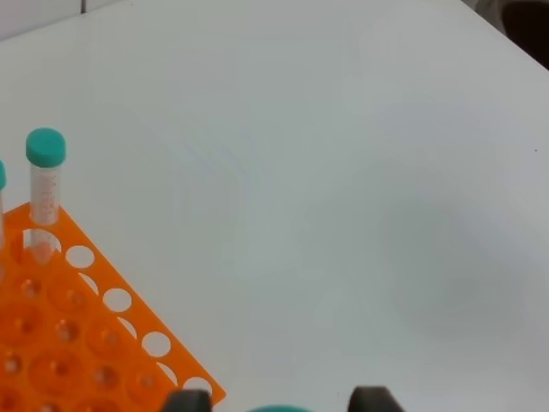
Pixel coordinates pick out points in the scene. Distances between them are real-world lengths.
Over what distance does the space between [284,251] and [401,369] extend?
0.110 m

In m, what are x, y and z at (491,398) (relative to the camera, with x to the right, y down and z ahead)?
(0.135, 0.120, 0.492)

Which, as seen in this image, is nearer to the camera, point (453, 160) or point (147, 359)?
point (147, 359)

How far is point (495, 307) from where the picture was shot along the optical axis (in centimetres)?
54.2

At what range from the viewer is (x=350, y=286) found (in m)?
0.529

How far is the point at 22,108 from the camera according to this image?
565mm

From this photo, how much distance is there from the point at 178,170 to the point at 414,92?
22.9 cm

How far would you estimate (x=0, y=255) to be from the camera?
1.431 ft

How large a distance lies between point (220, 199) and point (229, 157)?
4.1cm

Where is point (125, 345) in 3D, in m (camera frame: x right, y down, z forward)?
(-0.084, 0.079, 0.443)

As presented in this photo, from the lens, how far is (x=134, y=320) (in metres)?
0.449

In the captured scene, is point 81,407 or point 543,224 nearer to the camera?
point 81,407

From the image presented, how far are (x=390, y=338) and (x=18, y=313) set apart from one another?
0.232m

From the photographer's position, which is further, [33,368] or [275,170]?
[275,170]

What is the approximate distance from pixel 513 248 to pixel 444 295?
0.078m

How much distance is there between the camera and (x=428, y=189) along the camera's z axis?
0.603m

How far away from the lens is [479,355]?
51.3cm

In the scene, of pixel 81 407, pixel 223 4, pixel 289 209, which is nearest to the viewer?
pixel 81 407

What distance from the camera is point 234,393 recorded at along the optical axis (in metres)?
0.460

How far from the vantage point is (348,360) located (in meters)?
0.495

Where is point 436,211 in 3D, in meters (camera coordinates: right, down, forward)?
(0.120, 0.004, 0.590)

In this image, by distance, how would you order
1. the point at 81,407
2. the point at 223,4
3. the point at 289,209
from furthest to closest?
the point at 223,4 → the point at 289,209 → the point at 81,407

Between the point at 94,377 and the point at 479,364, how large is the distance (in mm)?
244
